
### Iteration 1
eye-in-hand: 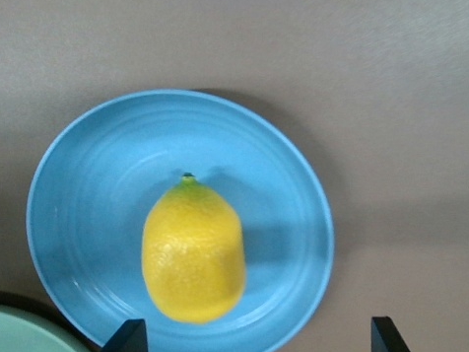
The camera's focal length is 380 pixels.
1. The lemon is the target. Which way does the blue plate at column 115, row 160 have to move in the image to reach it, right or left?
Right.
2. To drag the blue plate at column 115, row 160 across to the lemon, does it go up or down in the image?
Down.
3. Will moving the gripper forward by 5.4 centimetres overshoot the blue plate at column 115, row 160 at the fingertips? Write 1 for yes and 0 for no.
0

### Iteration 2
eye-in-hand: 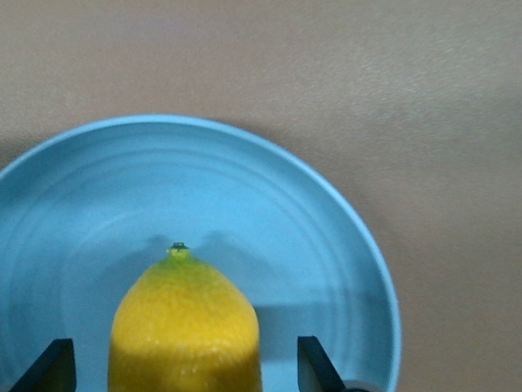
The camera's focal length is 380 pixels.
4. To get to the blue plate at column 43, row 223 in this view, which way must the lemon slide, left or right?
Left.
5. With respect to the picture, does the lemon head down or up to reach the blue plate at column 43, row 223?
Up.
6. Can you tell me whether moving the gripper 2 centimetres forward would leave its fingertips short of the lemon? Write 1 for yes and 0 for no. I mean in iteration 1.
1
